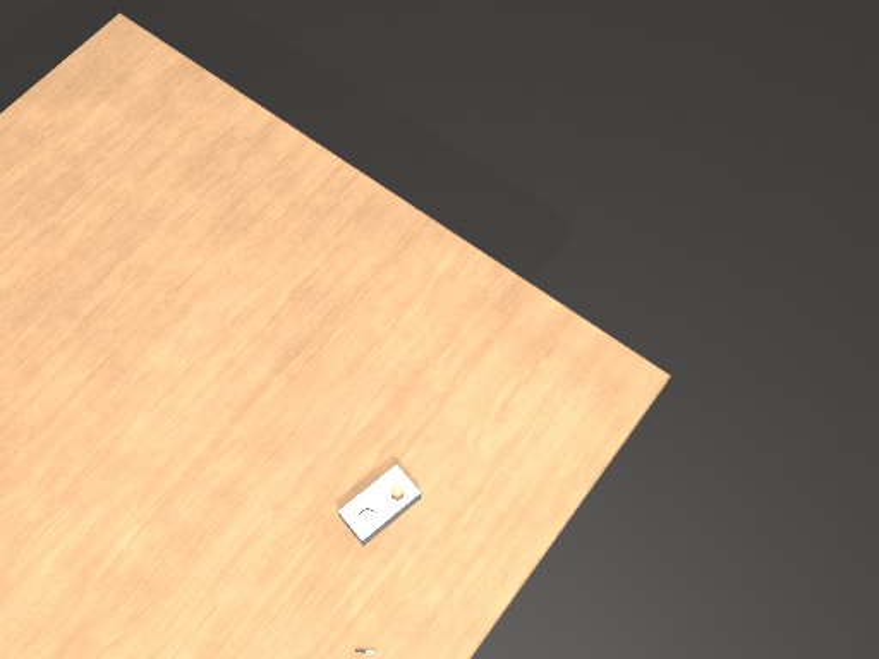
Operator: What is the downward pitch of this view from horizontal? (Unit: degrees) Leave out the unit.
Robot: 65
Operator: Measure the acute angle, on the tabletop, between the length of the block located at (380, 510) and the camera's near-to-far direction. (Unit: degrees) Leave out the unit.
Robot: 48
